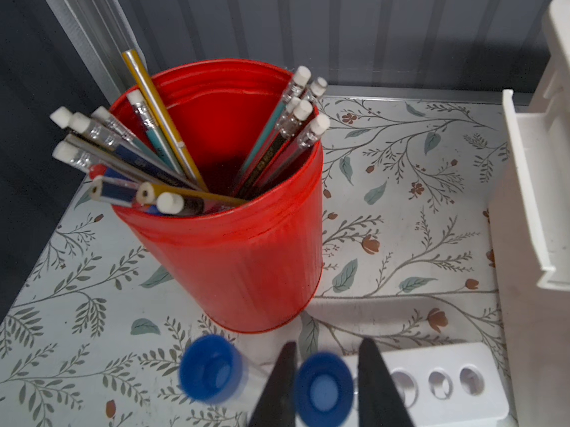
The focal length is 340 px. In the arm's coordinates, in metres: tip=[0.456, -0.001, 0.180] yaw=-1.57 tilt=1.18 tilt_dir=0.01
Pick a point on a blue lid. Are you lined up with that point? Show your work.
Blue lid: at (324, 382)
Going straight down, the gripper lands at: (324, 361)
Error right in the image ≈ 0.000 m
Error up in the image ≈ -0.004 m
Image right, in the arm's axes = (cos(yaw), sin(yaw)) = (cos(-1.57), sin(-1.57)) = (0.001, -1.000)
Image up, in the arm's axes = (-sin(yaw), cos(yaw)) = (1.000, 0.001)
Move = error right × image right + error up × image up = 0.000 × (0.001, -1.000) + (-0.004) × (1.000, 0.001) = (-0.004, 0.000) m
Target = tip + move = (0.456, -0.001) + (-0.004, 0.000) = (0.452, -0.001) m
Length of the move = √((-0.004)² + 0.000²) = 0.004 m
Lined up (within 0.02 m)? 0.004 < 0.02, so yes
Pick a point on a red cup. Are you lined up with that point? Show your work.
Red cup: at (241, 257)
Going straight down, the gripper lands at: (324, 361)
Error right in the image ≈ -0.040 m
Error up in the image ≈ 0.053 m
Image right, in the arm's axes = (cos(yaw), sin(yaw)) = (cos(-1.57), sin(-1.57)) = (0.001, -1.000)
Image up, in the arm's axes = (-sin(yaw), cos(yaw)) = (1.000, 0.001)
Move = error right × image right + error up × image up = -0.040 × (0.001, -1.000) + 0.053 × (1.000, 0.001) = (0.053, 0.040) m
Target = tip + move = (0.456, -0.001) + (0.053, 0.040) = (0.509, 0.039) m
Length of the move = √(0.053² + 0.040²) = 0.066 m
Lined up (within 0.02 m)? 0.066 ≥ 0.02, so no
